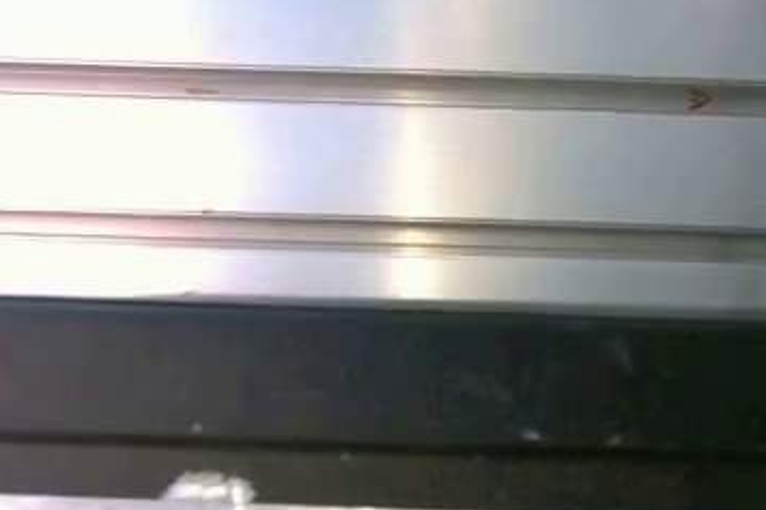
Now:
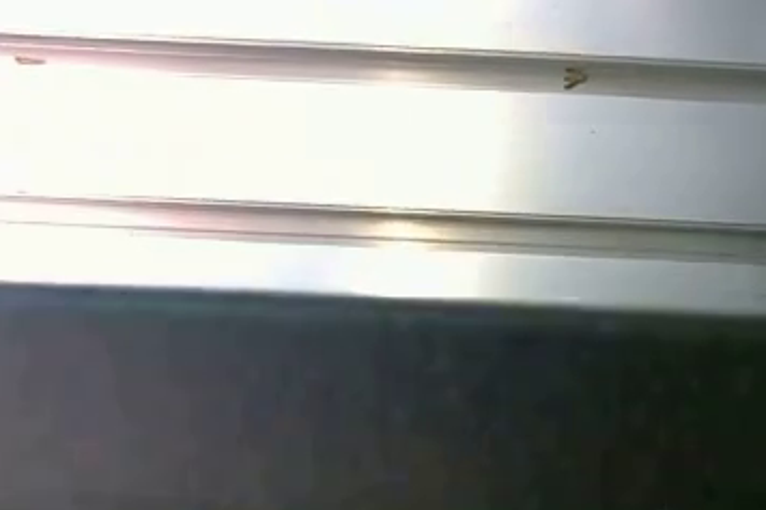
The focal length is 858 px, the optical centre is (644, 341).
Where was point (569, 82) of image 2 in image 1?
[693, 104]
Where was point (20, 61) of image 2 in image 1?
[189, 92]
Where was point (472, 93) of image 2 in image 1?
[604, 115]
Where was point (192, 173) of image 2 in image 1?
[352, 191]
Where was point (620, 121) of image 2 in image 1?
[740, 140]
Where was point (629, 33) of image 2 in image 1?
[747, 59]
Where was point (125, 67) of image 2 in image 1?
[288, 96]
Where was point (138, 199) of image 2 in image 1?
[305, 216]
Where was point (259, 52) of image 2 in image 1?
[409, 80]
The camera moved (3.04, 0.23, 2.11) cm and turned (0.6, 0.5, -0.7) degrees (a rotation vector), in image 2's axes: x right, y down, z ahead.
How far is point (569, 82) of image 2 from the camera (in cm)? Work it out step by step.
Same point in image 1: (693, 104)
Lens distortion: small
Without the rotation = (693, 104) rotated by (-0.6, -0.5, 0.7) degrees = (688, 114)
Disparity in x = 688 - 569 = 119 px
Pixels from centre = 688 - 644 = 44 px
Depth = (focal length * move right - pixels from centre * move ahead) / disparity = (858 * 3.04 - 44 * 2.11) / 119 = (2608.32 - 92.84) / 119 = 2515.48 / 119 = 21.1 cm
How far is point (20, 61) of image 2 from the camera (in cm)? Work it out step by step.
Same point in image 1: (189, 92)
Lens distortion: too large to triangulate
Depth by eye: about 20.7 cm
